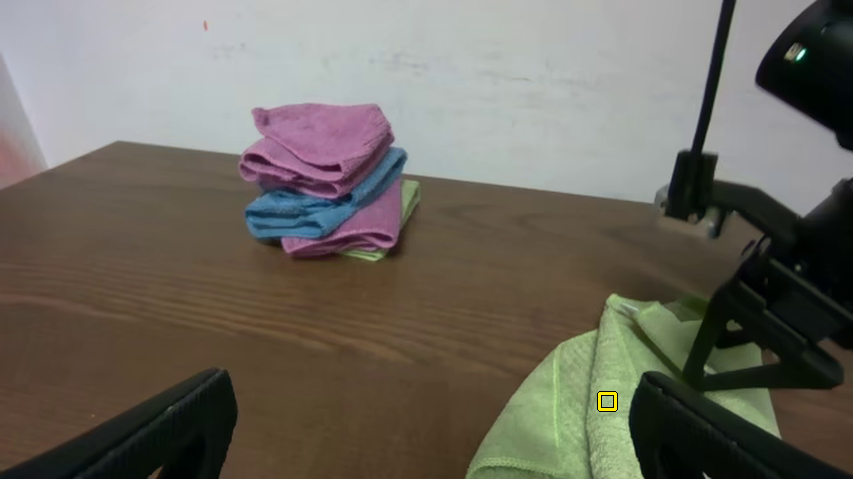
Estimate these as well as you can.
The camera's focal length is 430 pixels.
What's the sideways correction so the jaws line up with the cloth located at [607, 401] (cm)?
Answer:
About 11.9 cm to the right, I think.
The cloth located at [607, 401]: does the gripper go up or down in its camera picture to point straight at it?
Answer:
In the picture, down.
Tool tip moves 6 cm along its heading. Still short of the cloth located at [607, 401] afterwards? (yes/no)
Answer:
yes
